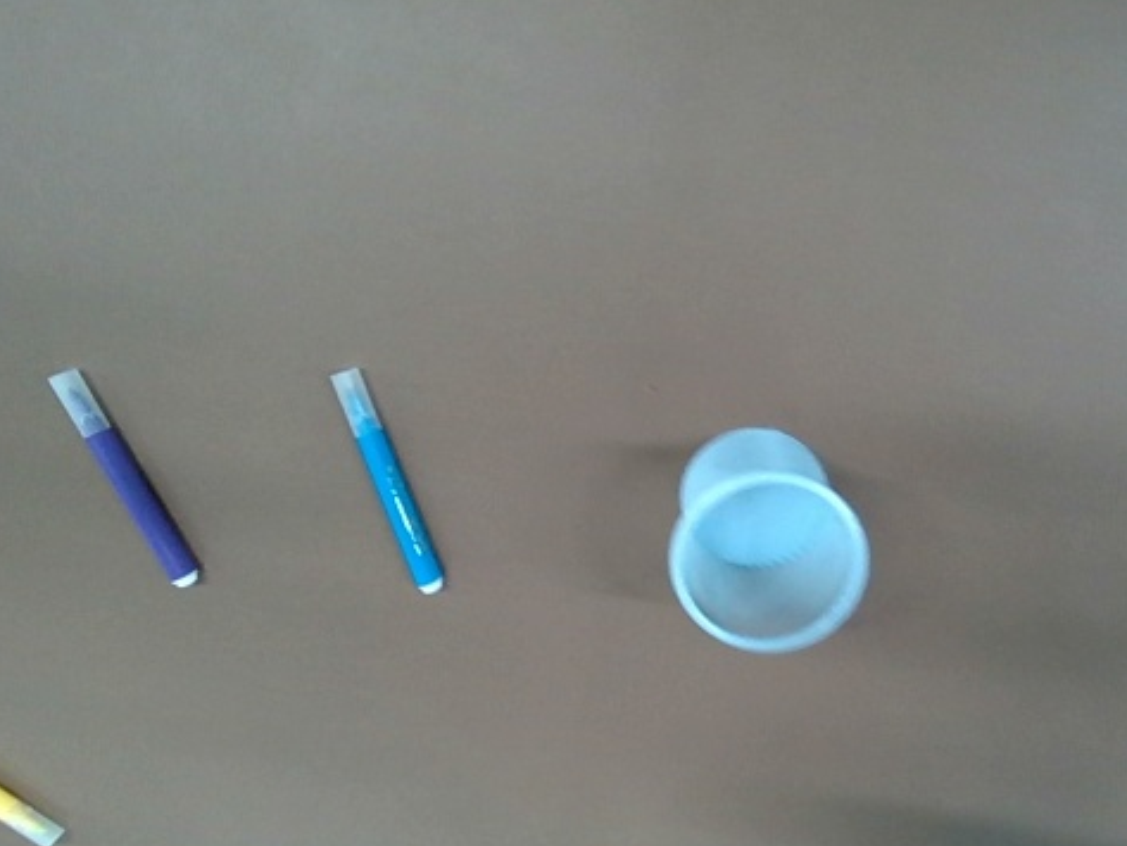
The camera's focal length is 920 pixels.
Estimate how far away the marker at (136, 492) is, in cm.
49.2
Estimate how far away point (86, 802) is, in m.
0.60
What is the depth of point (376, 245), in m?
0.47
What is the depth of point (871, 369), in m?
0.49
